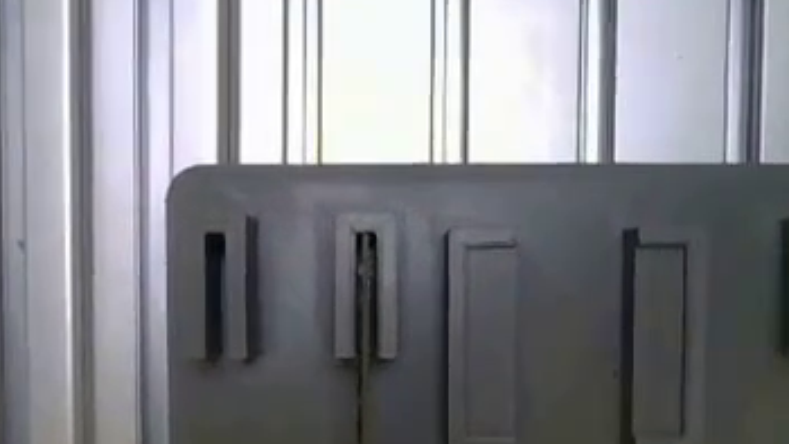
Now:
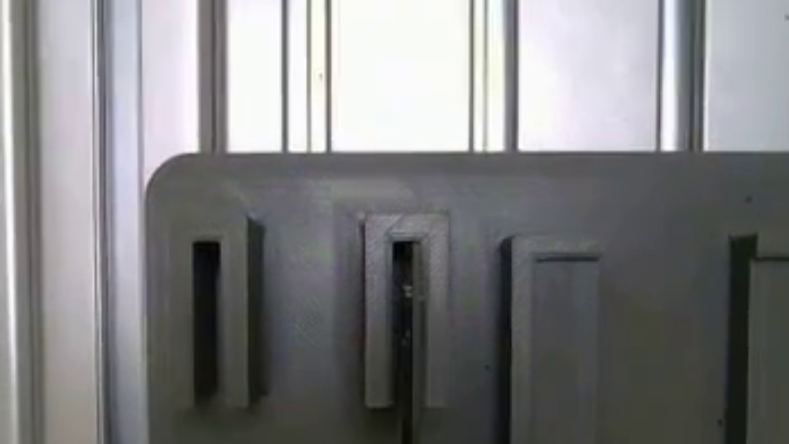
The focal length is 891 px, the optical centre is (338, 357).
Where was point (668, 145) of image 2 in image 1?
[582, 158]
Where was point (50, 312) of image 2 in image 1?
[97, 285]
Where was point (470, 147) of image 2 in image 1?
[425, 159]
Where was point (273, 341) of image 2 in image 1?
[270, 309]
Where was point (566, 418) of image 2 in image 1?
[494, 370]
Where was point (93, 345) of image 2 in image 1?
[130, 312]
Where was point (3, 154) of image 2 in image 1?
[61, 162]
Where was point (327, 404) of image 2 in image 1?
[311, 359]
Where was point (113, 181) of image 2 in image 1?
[147, 184]
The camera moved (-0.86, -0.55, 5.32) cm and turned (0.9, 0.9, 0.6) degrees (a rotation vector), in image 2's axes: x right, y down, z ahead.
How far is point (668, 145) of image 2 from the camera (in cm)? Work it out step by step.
Same point in image 1: (582, 158)
Lens distortion: small
With the camera's turn undone = (582, 158) rotated by (-0.9, -0.9, -0.6) degrees = (564, 171)
Disparity in x = 564 − 668 = -104 px
Pixels from centre = 564 − 338 = 226 px
Depth = (focal length × move right − pixels from centre × move ahead) ÷ disparity = (891 × (-0.86) − 226 × 5.32) ÷ (-104) = (-766.26 − 1202.32) ÷ (-104) = -1968.58 ÷ (-104) = 18.9 cm
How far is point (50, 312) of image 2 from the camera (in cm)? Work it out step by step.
Same point in image 1: (97, 285)
Lens distortion: small
With the camera's turn undone = (97, 285) rotated by (-0.9, -0.9, -0.6) degrees = (82, 301)
Disparity in x = 82 − 50 = 32 px
Pixels from centre = 82 − 338 = -256 px
Depth = (focal length × move right − pixels from centre × move ahead) ÷ disparity = (891 × (-0.86) − (-256) × 5.32) ÷ 32 = (-766.26 − (-1361.92)) ÷ 32 = 595.66 ÷ 32 = 18.6 cm
